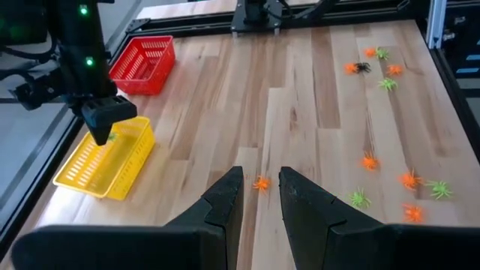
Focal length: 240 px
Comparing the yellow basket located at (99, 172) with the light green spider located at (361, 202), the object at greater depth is the yellow basket.
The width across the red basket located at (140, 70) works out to 13 cm.
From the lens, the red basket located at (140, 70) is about 62 cm away.
